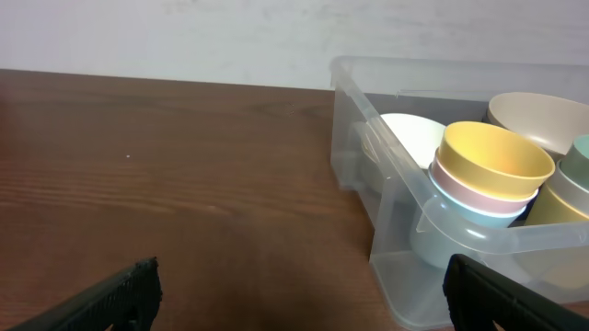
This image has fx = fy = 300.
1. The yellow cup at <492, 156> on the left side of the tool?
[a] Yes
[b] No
b
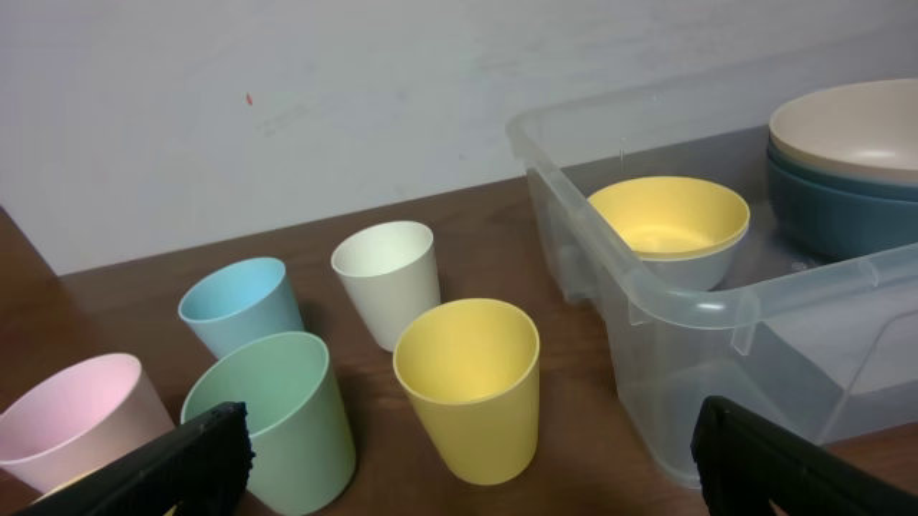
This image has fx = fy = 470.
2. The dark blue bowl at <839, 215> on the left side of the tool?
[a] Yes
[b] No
b
